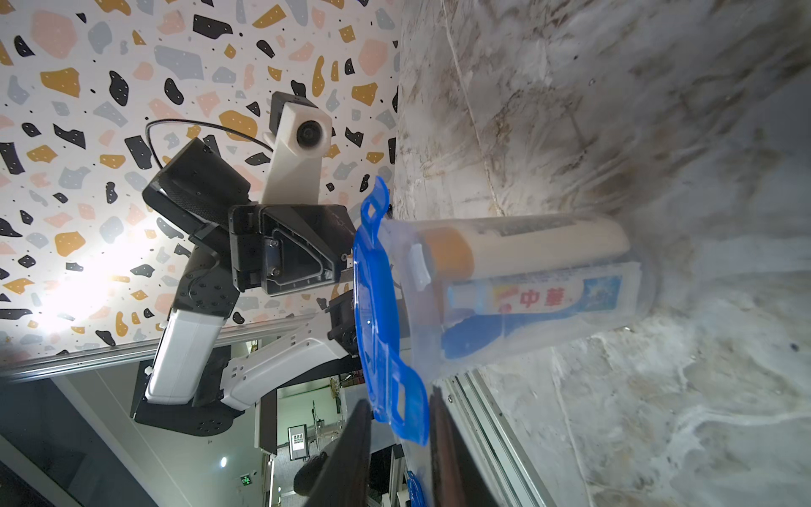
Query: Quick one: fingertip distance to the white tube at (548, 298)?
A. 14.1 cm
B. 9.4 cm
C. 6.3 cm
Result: B
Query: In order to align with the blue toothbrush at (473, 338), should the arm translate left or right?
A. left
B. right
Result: B
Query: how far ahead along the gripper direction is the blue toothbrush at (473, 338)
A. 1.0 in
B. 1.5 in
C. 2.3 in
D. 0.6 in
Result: B
